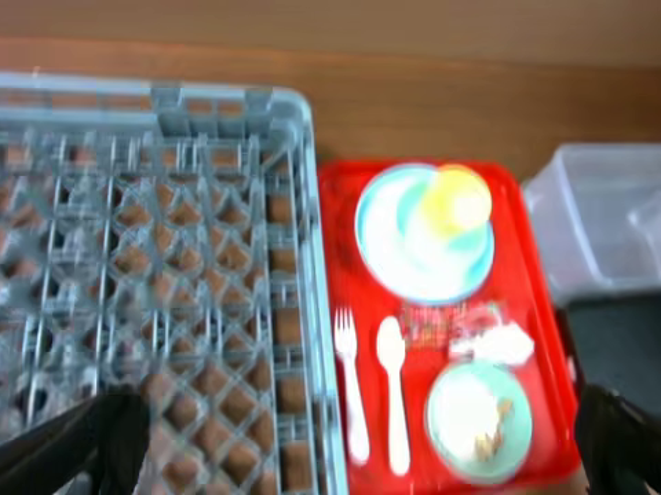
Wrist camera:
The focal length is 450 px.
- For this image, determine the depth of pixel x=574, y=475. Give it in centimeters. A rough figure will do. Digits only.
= 49
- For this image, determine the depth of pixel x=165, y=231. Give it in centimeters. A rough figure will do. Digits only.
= 52
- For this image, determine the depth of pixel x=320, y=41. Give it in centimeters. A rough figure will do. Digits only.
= 65
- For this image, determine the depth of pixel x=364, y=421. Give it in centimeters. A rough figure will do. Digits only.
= 48
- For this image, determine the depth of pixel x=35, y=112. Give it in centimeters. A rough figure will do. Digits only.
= 49
